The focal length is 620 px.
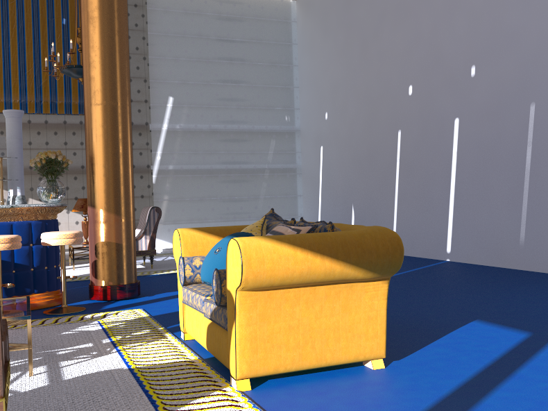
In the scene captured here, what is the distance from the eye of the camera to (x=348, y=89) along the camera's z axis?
1207 cm

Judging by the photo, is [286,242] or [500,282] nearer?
[286,242]

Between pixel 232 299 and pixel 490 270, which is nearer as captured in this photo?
pixel 232 299

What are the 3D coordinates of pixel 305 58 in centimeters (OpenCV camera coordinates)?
(71, -331, 1386)

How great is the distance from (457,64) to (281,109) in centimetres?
567

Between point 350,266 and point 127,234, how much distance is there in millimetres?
3913

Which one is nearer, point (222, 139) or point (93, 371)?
point (93, 371)

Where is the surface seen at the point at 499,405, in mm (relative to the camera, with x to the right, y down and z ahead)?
(1091, 963, 2950)

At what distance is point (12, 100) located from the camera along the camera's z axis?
1204cm

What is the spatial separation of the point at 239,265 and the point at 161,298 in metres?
3.73

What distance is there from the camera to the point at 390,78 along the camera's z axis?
35.0 ft

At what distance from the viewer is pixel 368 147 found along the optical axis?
11.4 meters

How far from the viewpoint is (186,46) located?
43.5ft

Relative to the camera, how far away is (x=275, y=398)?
319 cm

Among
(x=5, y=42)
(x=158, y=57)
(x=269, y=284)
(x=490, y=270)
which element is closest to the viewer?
(x=269, y=284)

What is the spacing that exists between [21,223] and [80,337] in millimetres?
1885

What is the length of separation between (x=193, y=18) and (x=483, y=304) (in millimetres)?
9853

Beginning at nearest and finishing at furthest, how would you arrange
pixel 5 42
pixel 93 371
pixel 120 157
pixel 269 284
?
pixel 269 284 → pixel 93 371 → pixel 120 157 → pixel 5 42

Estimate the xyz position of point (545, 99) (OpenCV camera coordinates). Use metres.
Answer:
(3.35, -1.31, 7.49)

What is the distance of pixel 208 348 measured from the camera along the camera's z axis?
12.9 feet

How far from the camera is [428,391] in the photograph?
10.5 ft

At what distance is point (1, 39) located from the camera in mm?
11911

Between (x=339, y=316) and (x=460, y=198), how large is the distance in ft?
19.9
